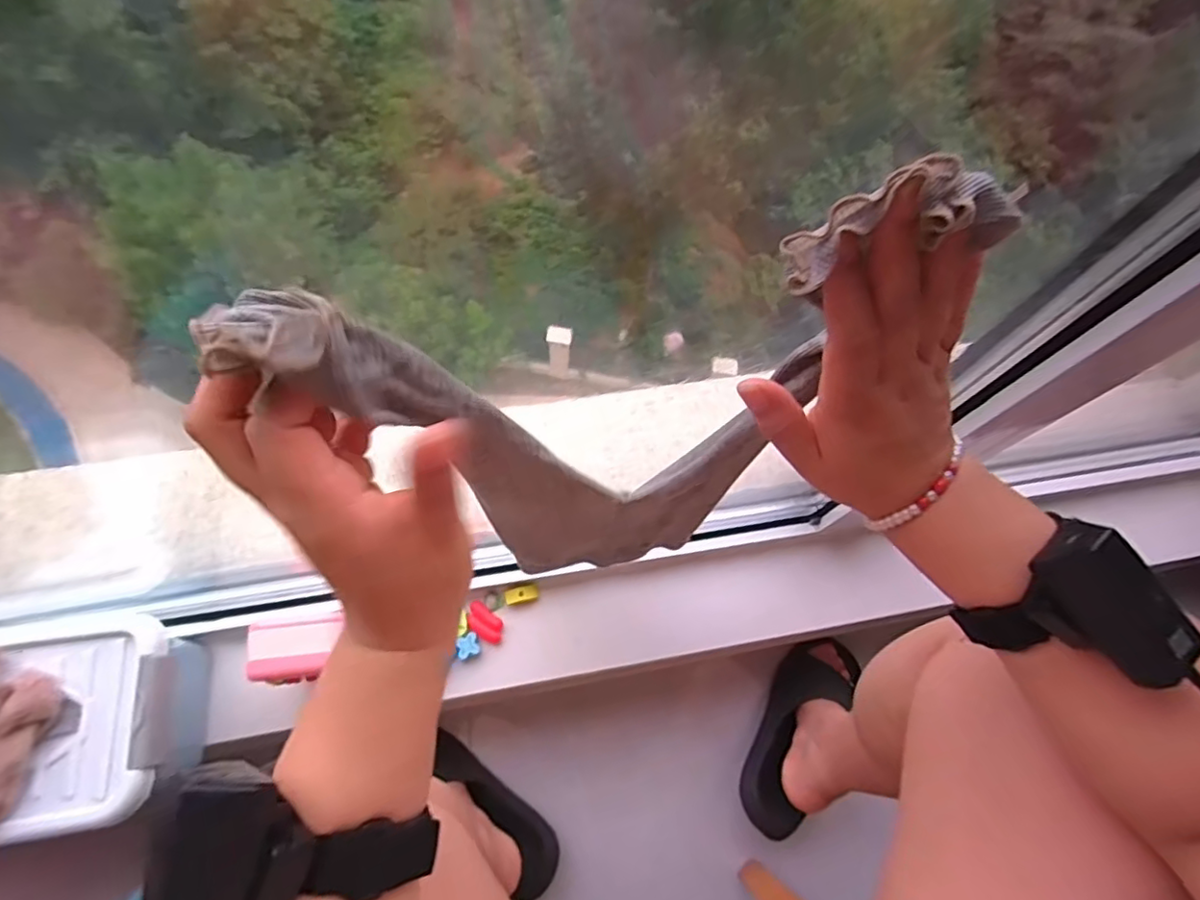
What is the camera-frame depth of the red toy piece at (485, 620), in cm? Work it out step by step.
Opposite edges: (467, 607), (502, 639)
True span parallel to the image plane ≈ 5.6 cm
Span in the image = √((502 − 467)² + (639 − 607)²) = 47 px
Focal length ≈ 590 px
Depth = focal length × true span / span in the image = 590 × 5.6 / 47 = 70.3 cm
